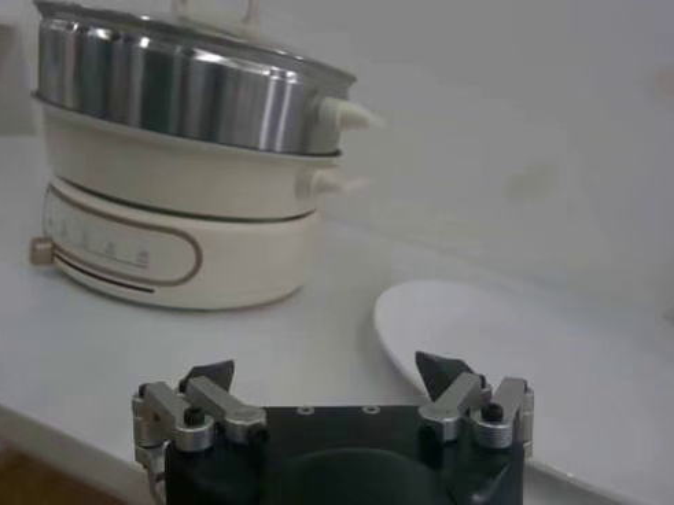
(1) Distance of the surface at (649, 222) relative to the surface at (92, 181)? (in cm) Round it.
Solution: around 74 cm
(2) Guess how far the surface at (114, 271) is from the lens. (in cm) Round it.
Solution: around 36 cm
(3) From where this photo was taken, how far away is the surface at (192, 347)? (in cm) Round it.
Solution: around 35 cm
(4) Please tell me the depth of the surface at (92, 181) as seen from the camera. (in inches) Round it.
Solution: around 14 in
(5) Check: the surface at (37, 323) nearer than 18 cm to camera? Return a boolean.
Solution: false
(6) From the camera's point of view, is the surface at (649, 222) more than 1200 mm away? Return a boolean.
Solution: false
